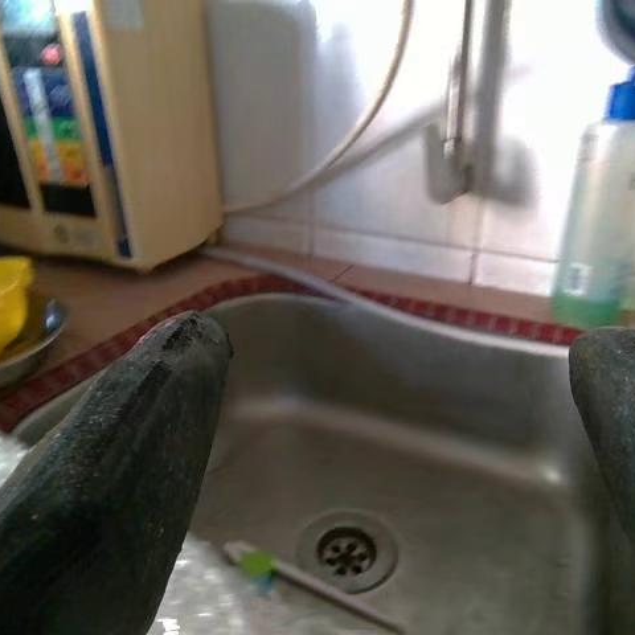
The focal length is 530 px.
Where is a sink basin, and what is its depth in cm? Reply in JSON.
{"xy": [410, 463], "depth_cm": 53.8}
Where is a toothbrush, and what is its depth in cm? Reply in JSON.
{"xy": [237, 549], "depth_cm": 44.3}
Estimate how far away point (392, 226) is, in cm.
58.0
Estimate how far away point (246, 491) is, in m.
0.511
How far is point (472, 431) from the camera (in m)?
0.519
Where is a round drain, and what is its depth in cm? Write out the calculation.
Location: (345, 548)
Edge pixels: (307, 527), (391, 572)
Apparent size = sqrt((391 - 307)^2 + (572 - 527)^2) = 95 px
True size ≈ 8.5 cm
Depth = focal length * true size / apparent size = 530 * 8.5 / 95 = 47.4 cm
